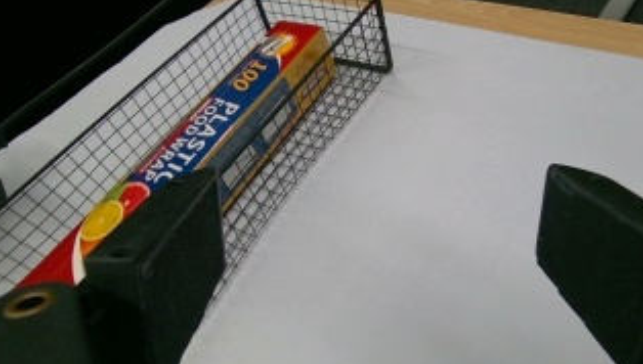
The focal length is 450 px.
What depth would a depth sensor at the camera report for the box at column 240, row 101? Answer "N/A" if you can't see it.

34.7cm

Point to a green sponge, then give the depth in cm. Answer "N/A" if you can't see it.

N/A

